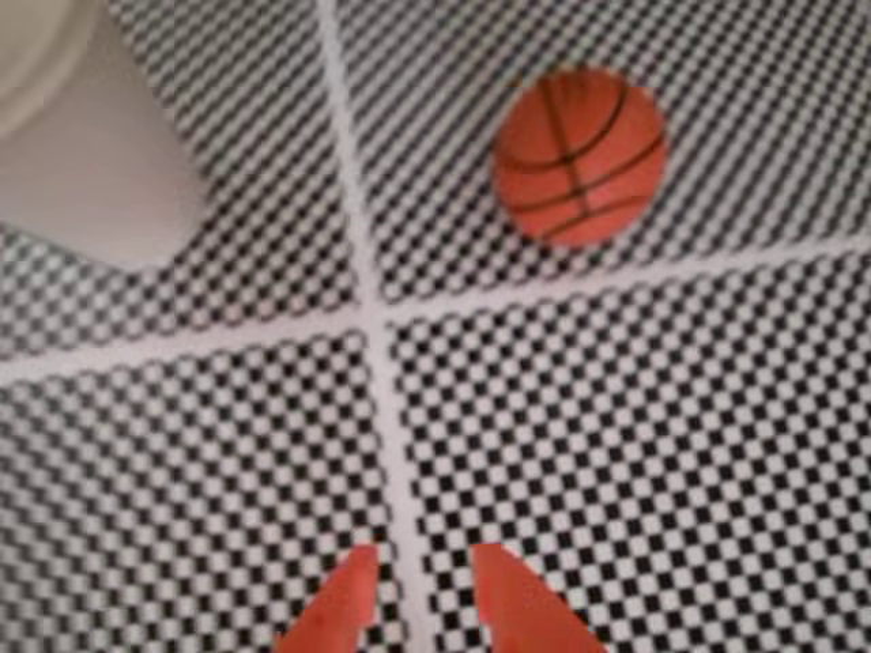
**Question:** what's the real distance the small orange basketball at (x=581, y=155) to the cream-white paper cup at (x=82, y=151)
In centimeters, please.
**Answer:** approximately 13.8cm

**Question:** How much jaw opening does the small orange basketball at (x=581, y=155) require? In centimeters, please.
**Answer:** approximately 5.4cm

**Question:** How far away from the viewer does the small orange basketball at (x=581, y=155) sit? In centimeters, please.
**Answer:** approximately 14.3cm

